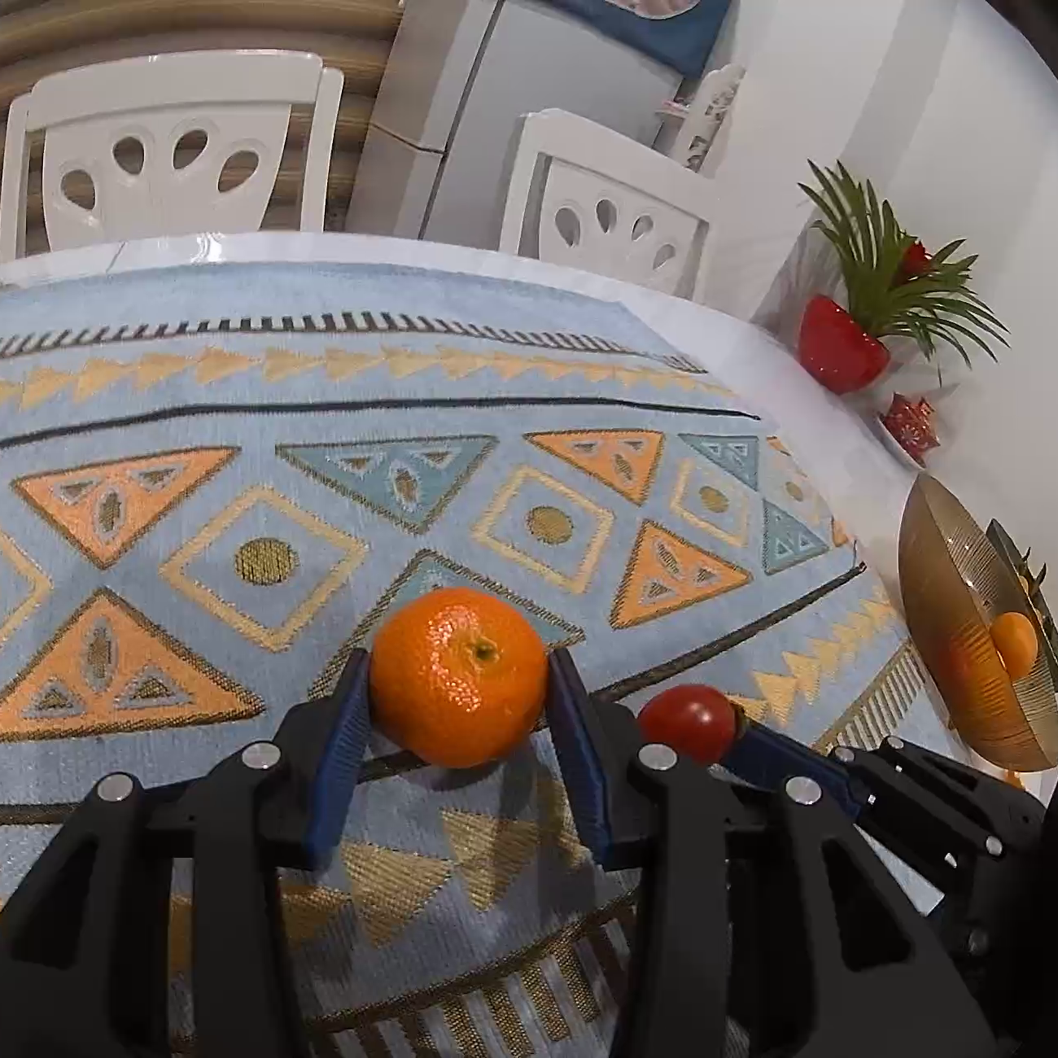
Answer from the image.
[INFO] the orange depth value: 0.102 metres
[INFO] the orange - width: 0.040 metres
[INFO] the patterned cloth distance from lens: 0.145 metres
